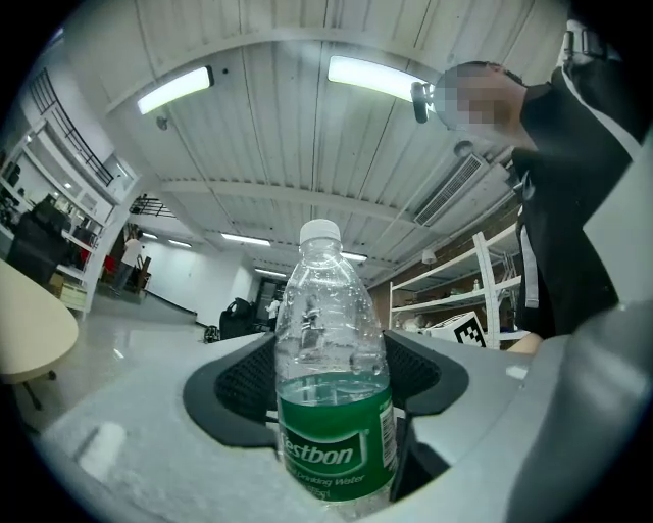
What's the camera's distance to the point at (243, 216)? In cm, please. Roughly 310.1 cm.
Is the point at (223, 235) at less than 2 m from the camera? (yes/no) No.
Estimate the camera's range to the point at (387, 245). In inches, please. Roughly 137.6 in.
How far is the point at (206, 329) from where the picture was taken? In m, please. Roughly 2.900 m.
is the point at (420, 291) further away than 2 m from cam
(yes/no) Yes.
